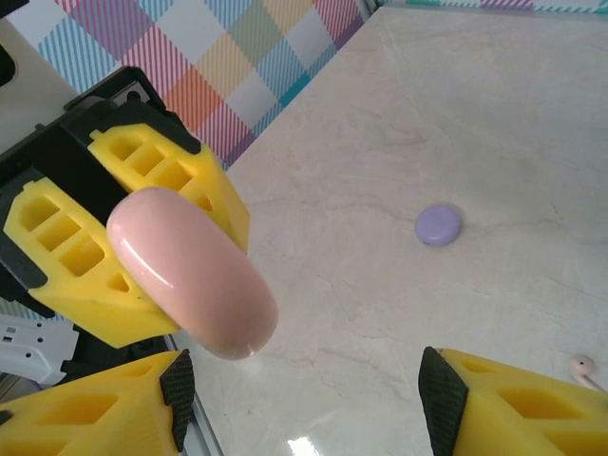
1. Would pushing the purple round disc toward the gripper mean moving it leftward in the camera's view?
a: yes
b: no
a
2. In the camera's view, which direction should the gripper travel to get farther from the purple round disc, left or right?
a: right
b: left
b
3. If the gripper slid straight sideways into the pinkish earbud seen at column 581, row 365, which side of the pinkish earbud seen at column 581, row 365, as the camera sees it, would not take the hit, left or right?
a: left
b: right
b
